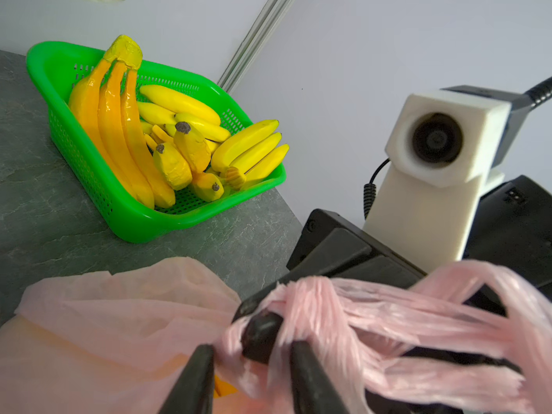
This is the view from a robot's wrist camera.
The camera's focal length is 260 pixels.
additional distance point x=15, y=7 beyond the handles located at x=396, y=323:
261 mm
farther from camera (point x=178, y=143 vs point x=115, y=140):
Point x=115, y=140
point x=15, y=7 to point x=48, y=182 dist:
288 mm
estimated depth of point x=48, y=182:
284 mm
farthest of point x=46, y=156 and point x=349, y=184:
Point x=349, y=184
